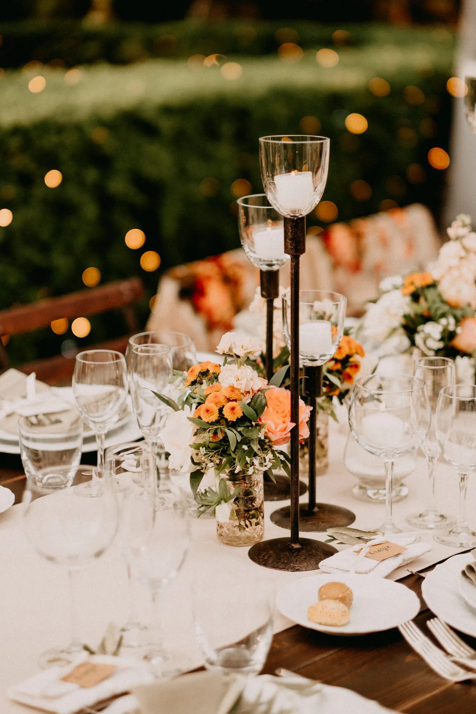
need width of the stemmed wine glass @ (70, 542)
3.3 inches
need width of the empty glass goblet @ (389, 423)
4.0 inches
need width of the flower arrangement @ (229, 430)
7.0 inches
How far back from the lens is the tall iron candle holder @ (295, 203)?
Depth: 63.6 inches.
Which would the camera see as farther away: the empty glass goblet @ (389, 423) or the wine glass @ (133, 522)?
I'd go with the empty glass goblet.
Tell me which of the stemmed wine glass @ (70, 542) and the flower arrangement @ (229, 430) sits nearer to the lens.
It looks like the stemmed wine glass is nearer.
